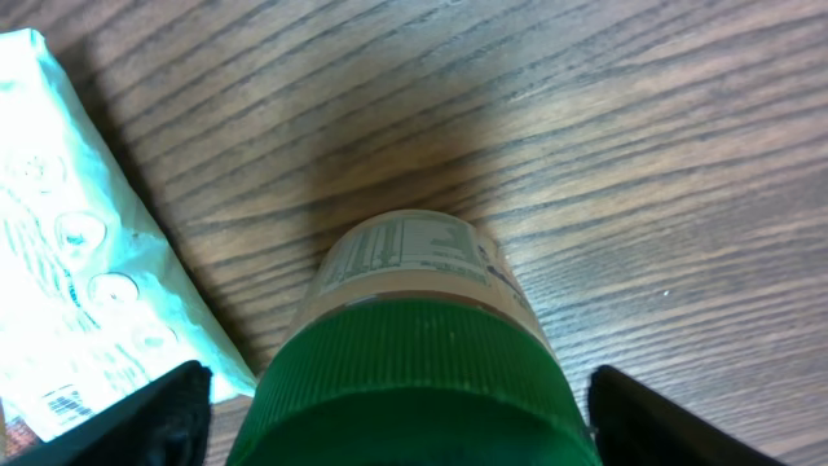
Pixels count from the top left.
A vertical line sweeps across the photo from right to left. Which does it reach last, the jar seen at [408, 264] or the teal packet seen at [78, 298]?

The teal packet.

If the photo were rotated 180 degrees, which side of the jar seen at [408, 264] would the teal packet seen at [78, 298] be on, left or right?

Right.

